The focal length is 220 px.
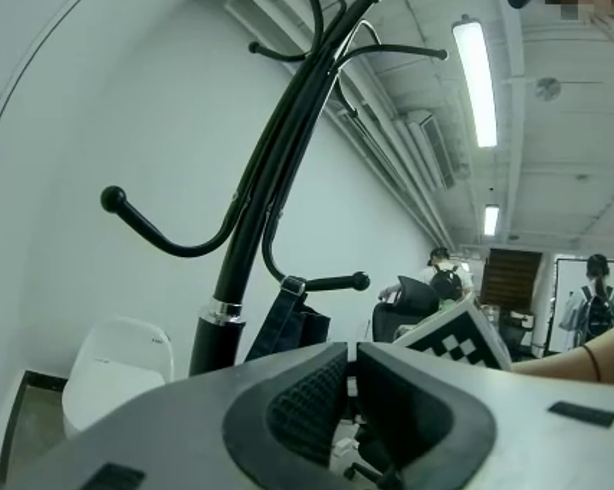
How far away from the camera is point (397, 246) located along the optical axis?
313.8 centimetres

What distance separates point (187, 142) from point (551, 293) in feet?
17.584

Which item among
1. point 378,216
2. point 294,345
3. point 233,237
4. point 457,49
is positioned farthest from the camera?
point 378,216

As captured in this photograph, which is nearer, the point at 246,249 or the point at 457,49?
the point at 246,249

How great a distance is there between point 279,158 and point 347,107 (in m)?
0.231

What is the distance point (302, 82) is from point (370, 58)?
1.959 meters

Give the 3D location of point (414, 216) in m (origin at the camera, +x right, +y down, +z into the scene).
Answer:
(1.862, -0.498, 3.440)

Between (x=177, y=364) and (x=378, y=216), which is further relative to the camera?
(x=378, y=216)

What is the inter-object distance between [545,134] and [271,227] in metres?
2.789

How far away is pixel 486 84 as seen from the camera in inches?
38.17

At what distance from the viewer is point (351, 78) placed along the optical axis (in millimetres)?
1417

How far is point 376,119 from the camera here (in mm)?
1829

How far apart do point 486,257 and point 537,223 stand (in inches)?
67.38

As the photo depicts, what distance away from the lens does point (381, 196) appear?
2.728 m

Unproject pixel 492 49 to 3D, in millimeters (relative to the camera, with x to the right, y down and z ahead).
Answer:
(1271, -1446, 858)

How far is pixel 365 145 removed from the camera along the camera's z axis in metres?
2.299

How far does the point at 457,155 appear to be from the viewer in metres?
2.156

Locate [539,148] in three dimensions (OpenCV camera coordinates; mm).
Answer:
(2465, -1047, 1386)

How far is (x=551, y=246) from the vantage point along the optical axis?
2.502 m

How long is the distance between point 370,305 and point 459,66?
274.3cm

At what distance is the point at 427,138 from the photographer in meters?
1.859

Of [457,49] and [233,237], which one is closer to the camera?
[233,237]

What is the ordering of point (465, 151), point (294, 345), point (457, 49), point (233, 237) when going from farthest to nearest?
1. point (465, 151)
2. point (457, 49)
3. point (233, 237)
4. point (294, 345)
